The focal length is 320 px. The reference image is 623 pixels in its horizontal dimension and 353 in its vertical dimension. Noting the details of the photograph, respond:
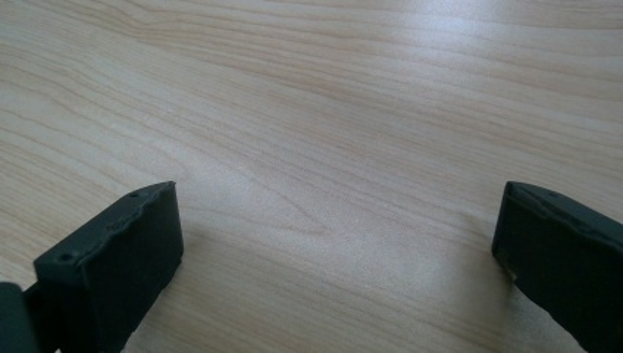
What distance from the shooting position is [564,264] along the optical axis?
6.5 centimetres

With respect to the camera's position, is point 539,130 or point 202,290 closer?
point 202,290

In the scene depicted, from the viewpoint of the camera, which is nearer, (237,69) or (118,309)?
(118,309)

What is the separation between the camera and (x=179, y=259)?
95 mm

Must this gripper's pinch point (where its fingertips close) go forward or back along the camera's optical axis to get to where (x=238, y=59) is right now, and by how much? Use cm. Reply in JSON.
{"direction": "forward", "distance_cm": 1.9}

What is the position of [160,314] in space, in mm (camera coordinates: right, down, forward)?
(-42, 39, 90)

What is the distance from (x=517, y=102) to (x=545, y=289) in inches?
3.08

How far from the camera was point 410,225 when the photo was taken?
3.96 inches

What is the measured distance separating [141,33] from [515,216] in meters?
0.156

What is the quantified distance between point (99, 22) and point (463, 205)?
0.169 m

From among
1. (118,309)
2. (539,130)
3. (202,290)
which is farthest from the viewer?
(539,130)

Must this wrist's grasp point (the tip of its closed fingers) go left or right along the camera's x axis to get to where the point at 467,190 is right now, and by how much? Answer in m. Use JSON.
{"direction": "right", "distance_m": 0.043}

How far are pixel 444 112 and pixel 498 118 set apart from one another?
2.0cm

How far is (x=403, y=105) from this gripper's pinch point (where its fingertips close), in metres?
0.045

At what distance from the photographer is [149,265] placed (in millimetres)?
72

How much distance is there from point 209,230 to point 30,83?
0.101 m

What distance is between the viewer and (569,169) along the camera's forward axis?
0.108 metres

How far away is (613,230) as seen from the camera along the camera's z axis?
0.060m

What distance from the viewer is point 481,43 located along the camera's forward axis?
134 millimetres

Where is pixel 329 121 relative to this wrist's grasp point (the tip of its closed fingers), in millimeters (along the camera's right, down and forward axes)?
(-2, -29, 5)

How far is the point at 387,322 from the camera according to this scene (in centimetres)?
8.9

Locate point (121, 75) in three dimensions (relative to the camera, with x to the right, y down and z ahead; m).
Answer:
(-0.077, -0.041, 0.128)

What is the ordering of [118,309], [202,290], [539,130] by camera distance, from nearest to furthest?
[118,309]
[202,290]
[539,130]

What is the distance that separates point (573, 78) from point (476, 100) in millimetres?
42

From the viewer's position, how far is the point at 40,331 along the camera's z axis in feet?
0.174

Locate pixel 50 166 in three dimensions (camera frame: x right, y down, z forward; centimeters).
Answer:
(-9.1, -0.4, 11.1)

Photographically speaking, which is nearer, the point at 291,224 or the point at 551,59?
the point at 291,224
